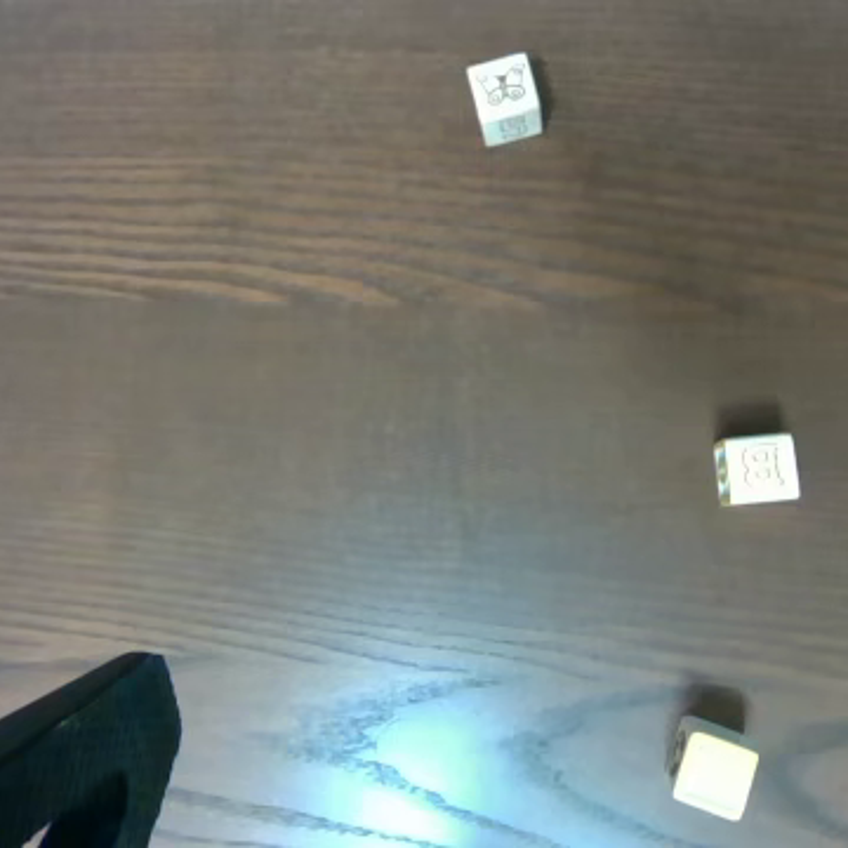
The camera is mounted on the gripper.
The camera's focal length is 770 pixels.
Question: will need to grip the pale block at (757, 458), how wide is it
I need it in millimeters. Roughly is fine. Number only.
Answer: 35

Question: What distance is the plain block at (714, 762) from the camera at (millimeters)? Roughly is fine. Number only.
Answer: 328

